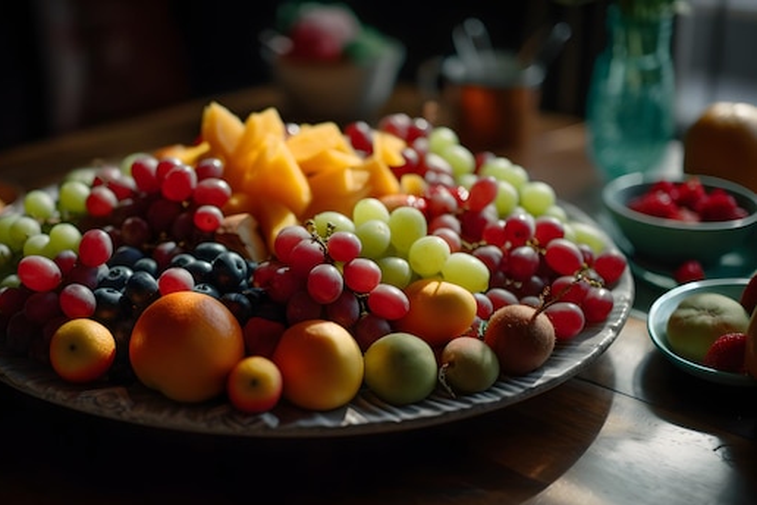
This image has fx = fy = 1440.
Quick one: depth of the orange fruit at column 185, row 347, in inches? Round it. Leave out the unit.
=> 34
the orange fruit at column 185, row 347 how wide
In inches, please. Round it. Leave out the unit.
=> 3
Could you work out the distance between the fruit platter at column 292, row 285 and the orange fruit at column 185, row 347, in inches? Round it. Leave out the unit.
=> 4
